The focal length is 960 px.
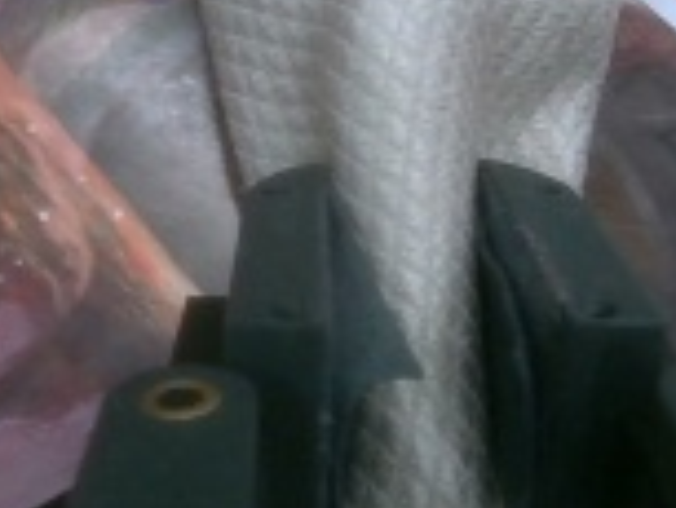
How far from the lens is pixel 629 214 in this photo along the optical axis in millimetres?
127

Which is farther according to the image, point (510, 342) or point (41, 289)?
point (41, 289)

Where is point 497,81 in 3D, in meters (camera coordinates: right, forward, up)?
(0.016, 0.093, 0.017)

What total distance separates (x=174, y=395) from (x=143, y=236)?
56mm

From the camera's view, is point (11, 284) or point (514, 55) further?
point (11, 284)

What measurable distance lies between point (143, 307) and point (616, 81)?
0.074 metres

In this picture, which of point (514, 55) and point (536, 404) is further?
point (514, 55)

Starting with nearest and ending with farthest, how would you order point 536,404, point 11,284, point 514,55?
point 536,404 → point 514,55 → point 11,284

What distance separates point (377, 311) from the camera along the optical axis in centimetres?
7.9

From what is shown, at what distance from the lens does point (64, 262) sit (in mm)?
117

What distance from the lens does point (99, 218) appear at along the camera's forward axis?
0.394ft

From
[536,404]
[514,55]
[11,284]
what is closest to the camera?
[536,404]

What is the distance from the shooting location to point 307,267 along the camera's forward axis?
0.075 meters

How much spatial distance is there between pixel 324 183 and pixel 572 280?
25mm

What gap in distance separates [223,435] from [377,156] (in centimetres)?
3.2

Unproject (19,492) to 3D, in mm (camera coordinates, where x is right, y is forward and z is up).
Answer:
(-35, 105, -26)

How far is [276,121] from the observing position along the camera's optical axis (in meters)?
0.096

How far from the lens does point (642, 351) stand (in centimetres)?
6.9

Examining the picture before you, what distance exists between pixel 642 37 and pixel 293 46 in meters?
0.070

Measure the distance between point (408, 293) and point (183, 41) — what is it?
0.208ft

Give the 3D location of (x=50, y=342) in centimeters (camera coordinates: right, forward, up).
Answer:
(-3.4, 11.3, -1.0)

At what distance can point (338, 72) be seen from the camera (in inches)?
3.49

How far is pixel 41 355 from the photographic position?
112mm
